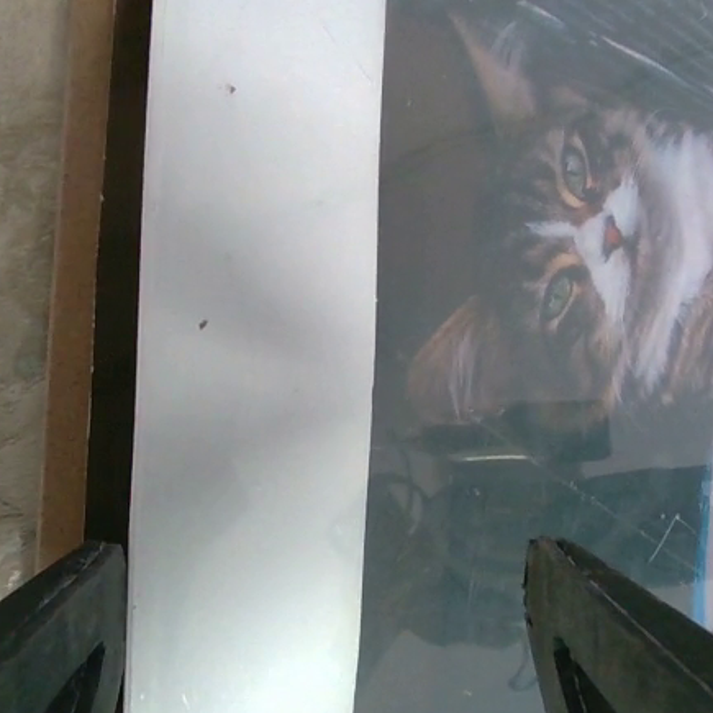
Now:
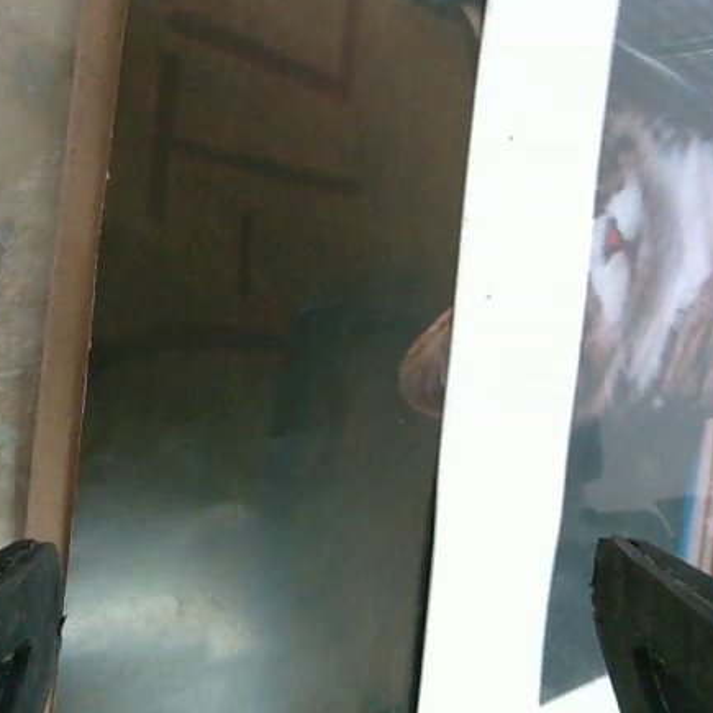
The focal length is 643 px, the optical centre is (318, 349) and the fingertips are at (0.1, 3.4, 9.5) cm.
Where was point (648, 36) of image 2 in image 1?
[637, 34]
